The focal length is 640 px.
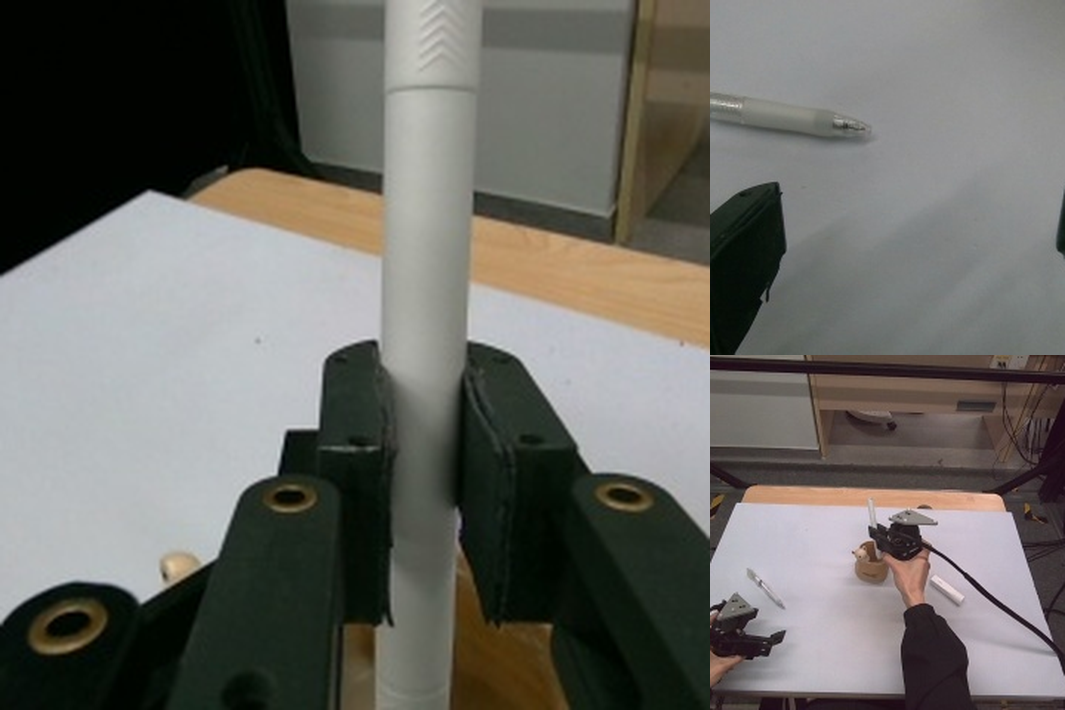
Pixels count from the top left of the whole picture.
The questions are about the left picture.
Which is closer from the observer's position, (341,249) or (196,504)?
(196,504)

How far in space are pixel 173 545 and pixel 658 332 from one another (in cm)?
25.7

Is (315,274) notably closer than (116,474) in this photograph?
No

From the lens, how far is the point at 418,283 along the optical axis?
9.3 centimetres

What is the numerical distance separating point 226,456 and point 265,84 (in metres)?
1.058

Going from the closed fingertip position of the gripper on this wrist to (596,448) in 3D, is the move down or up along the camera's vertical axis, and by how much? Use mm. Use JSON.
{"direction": "down", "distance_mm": 29}

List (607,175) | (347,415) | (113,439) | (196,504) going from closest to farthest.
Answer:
(347,415), (196,504), (113,439), (607,175)

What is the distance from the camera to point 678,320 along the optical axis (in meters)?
0.335

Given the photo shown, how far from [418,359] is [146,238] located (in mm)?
399

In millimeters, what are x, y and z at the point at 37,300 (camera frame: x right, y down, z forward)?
(-204, -35, 411)

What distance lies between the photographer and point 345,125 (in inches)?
66.58

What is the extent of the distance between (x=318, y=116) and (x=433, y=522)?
176.0 cm

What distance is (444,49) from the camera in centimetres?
8.3

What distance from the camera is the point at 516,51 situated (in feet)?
4.400

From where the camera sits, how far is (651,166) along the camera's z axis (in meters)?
1.445

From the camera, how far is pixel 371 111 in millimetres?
1620

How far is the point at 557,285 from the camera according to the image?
0.374m

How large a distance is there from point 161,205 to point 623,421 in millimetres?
373

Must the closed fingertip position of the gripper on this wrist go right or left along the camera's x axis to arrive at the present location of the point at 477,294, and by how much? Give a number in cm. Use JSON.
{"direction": "right", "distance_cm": 5.6}

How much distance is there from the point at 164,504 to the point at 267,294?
0.487 feet

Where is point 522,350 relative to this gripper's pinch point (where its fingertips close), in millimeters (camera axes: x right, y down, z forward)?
(70, -11, 193)

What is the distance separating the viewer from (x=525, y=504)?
7.6 centimetres

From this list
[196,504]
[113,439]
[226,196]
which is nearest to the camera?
[196,504]

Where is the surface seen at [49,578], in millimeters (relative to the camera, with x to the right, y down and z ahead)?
(-119, 87, 248)

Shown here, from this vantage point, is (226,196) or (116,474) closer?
(116,474)

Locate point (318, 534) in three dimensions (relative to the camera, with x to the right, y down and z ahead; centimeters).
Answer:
(-0.4, 1.8, 6.6)

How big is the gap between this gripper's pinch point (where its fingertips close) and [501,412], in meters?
0.029
